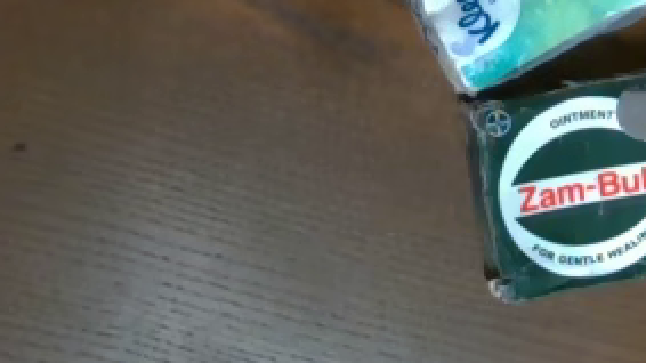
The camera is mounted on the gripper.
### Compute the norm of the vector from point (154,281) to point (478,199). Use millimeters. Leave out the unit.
112

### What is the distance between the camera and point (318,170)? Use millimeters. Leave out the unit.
247

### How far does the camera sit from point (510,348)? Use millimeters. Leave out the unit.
254

